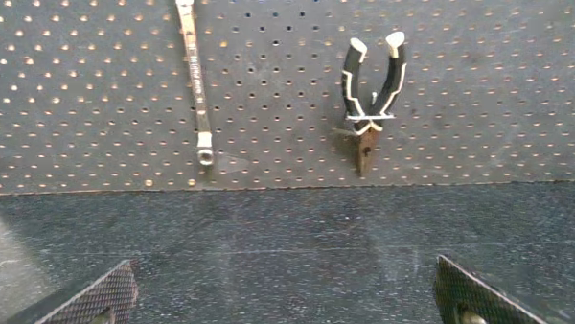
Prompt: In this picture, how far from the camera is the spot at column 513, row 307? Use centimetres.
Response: 6.5

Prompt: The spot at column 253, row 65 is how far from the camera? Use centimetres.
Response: 31.4

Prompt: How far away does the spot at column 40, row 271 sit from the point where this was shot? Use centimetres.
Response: 27.3

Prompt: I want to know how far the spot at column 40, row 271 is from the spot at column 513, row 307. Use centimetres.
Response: 34.9

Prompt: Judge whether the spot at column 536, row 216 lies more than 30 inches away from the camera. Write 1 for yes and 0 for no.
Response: 0

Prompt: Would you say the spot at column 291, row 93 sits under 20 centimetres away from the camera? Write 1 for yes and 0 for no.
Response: 0

